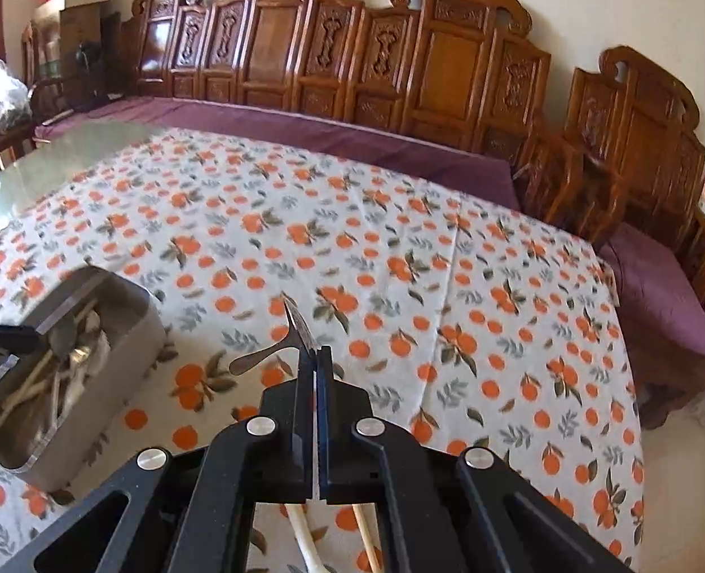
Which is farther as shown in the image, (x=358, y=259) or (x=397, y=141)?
(x=397, y=141)

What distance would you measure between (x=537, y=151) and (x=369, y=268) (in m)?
0.81

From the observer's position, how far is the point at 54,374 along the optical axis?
231 mm

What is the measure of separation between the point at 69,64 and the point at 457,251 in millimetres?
2077

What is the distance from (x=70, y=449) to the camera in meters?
0.18

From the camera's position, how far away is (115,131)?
69.5 centimetres

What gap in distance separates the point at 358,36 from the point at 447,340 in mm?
1189

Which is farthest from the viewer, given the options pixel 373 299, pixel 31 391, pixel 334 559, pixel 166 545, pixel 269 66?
pixel 269 66

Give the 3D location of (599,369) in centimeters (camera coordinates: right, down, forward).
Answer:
(31.6, 10.6, 35.1)

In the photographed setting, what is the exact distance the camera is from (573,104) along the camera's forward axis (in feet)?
3.04

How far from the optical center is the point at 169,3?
1.10 meters

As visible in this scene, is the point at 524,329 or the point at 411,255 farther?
the point at 411,255

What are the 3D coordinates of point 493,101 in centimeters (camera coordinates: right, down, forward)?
(51.2, -63.3, 102.0)

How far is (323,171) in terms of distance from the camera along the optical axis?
1.969 feet

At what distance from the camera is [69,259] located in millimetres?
348

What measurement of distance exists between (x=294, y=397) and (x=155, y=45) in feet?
6.42

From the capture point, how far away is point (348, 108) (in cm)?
118.0

